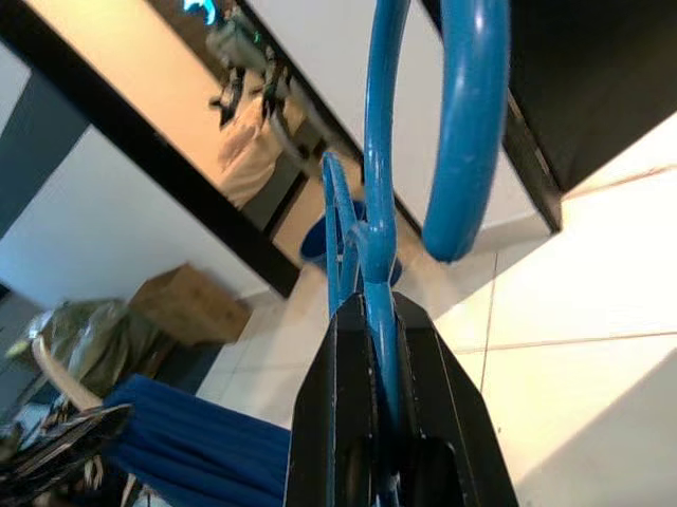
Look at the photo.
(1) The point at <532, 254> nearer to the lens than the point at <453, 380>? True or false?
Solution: false
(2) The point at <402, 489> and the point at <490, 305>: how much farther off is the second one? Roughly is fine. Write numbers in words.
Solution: one hundred seven centimetres
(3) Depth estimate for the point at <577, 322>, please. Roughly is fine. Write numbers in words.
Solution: ninety-four centimetres
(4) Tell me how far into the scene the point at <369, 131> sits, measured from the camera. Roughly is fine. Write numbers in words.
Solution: ten centimetres
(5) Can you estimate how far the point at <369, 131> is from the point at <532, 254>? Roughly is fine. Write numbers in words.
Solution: one hundred twenty centimetres
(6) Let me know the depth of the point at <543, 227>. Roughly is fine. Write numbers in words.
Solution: one hundred fifteen centimetres
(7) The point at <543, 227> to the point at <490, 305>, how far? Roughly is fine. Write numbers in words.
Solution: twenty-six centimetres
